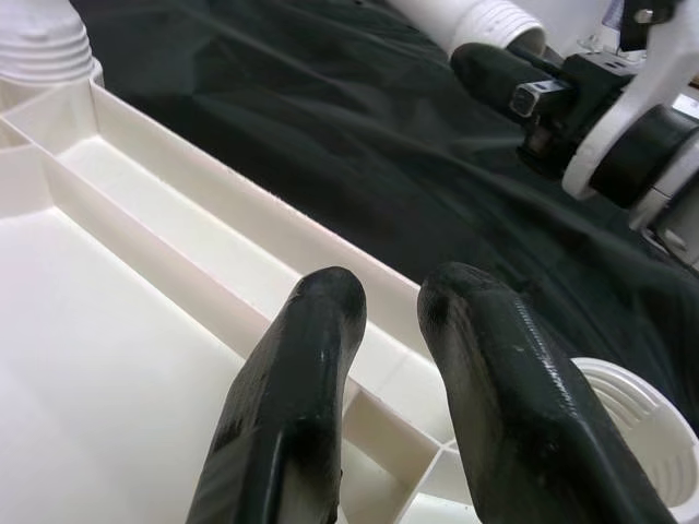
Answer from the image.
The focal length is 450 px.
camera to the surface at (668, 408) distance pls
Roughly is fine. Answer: The surface at (668, 408) sits about 16cm away.
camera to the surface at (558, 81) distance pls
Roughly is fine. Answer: The surface at (558, 81) sits about 21cm away.
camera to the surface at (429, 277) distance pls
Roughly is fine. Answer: The surface at (429, 277) sits about 9cm away.
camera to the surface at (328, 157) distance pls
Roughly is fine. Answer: The surface at (328, 157) sits about 29cm away.
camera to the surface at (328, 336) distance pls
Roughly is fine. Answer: The surface at (328, 336) sits about 7cm away.
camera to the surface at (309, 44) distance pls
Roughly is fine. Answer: The surface at (309, 44) sits about 41cm away.
